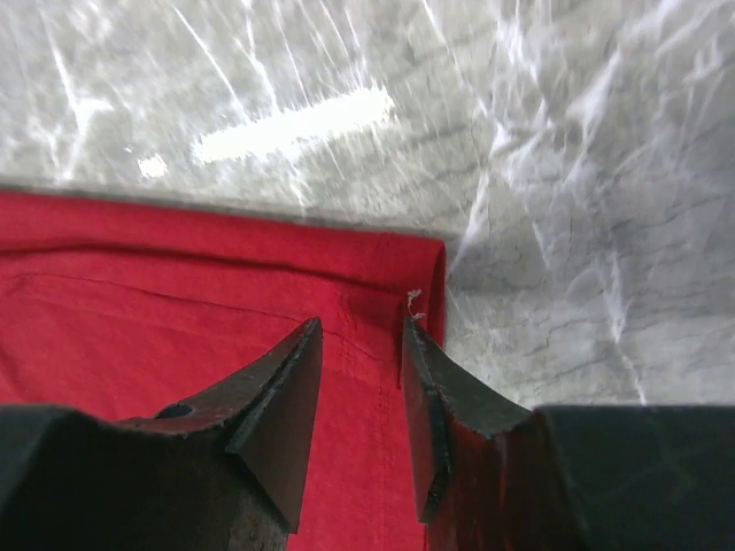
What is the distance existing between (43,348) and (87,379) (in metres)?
0.034

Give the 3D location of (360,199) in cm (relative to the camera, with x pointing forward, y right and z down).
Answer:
(16.2, -0.6, -2.6)

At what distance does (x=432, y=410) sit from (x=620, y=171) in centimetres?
9.6

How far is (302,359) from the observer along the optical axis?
0.115 meters

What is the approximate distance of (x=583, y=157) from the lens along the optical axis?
0.132 meters

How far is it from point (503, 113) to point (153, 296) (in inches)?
6.62

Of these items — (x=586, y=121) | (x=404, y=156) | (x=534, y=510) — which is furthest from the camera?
(x=404, y=156)

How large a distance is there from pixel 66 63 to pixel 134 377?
158mm

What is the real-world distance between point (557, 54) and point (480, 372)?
11.1 cm

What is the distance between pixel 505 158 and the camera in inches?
5.49

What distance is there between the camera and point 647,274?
139 millimetres

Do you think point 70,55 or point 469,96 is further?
point 70,55

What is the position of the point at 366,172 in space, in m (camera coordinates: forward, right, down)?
(0.157, -0.003, -0.035)

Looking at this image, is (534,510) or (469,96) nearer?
(534,510)

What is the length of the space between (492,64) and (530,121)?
0.064 feet

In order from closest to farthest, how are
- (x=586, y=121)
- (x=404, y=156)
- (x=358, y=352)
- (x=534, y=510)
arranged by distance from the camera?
(x=534, y=510), (x=586, y=121), (x=404, y=156), (x=358, y=352)

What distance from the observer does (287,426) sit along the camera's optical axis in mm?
99

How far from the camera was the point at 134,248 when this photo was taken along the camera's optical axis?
0.653 feet

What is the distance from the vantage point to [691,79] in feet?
0.380

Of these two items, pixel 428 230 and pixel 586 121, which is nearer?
pixel 586 121

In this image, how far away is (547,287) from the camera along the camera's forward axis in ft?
0.496

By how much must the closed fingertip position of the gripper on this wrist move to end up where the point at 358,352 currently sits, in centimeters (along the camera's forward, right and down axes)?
(2.9, -0.2, 1.3)

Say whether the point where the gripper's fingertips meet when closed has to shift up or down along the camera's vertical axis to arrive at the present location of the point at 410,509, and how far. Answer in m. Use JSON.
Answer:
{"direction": "down", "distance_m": 0.094}

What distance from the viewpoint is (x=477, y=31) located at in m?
0.128

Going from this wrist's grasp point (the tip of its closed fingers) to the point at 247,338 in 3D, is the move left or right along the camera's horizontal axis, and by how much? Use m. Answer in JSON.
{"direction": "left", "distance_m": 0.051}

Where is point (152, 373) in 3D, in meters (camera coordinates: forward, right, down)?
(0.242, -0.121, 0.054)

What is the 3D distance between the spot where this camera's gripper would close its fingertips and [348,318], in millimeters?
24
